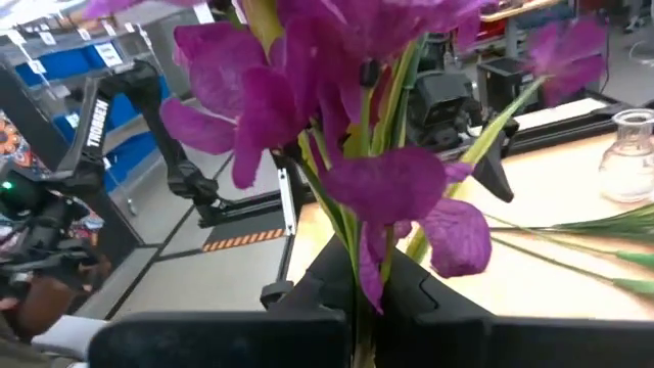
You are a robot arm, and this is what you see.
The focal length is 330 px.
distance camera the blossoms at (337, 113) 0.073 meters
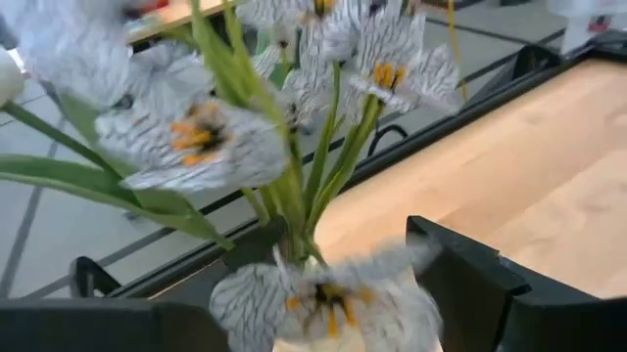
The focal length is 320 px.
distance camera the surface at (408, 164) 0.453 meters
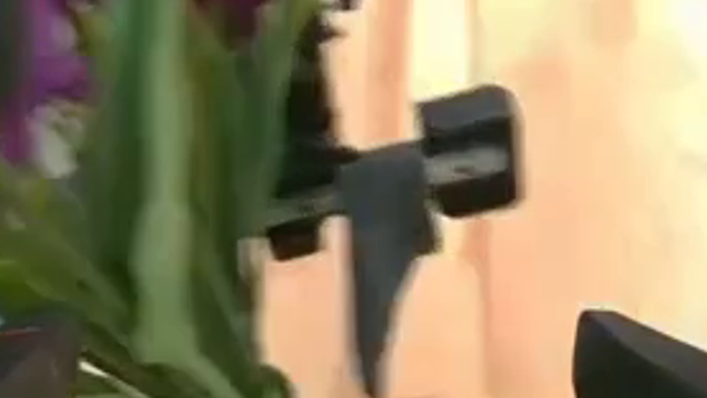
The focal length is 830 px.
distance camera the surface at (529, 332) 0.377 meters
